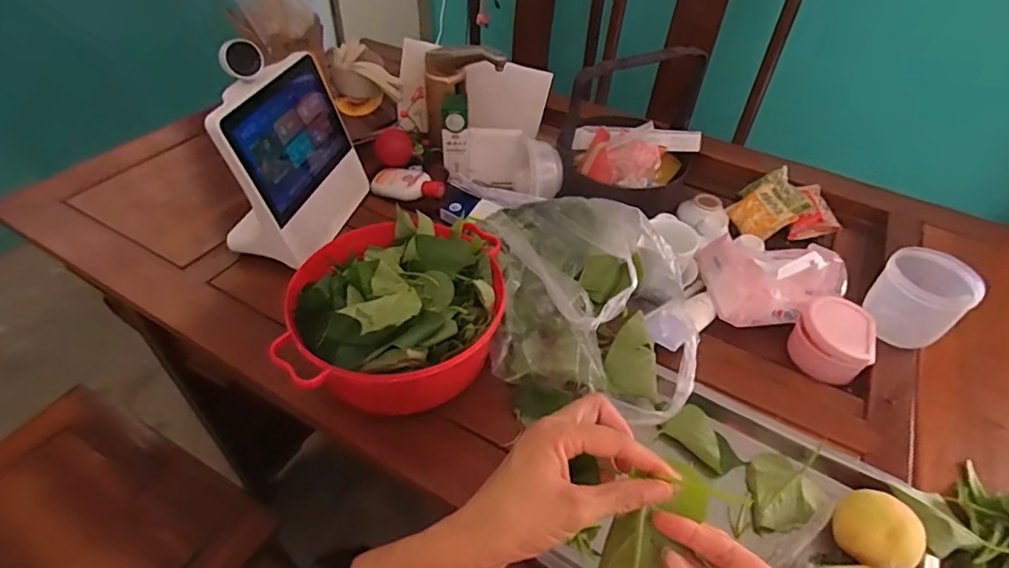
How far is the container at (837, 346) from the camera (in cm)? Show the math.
Edge pixels: (786, 342), (876, 341)
Actual span ≈ 10.5 cm
Apparent span = sqrt((876 - 786)^2 + (342 - 341)^2) = 90 px
Focal length ≈ 540 px
Distance from the camera = focal length * actual span / apparent span = 540 * 10.5 / 90 = 63.0 cm
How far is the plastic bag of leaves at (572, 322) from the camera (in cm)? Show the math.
Edge pixels: (629, 205), (630, 423)
Actual span ≈ 23.7 cm
Apparent span = sqrt((630 - 629)^2 + (423 - 205)^2) = 218 px
Distance from the camera = focal length * actual span / apparent span = 540 * 23.7 / 218 = 58.7 cm
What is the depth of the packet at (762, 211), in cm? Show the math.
Edge pixels: (730, 220), (777, 189)
Actual span ≈ 8.6 cm
Apparent span = sqrt((777 - 730)^2 + (220 - 189)^2) = 56 px
Distance from the camera = focal length * actual span / apparent span = 540 * 8.6 / 56 = 82.9 cm
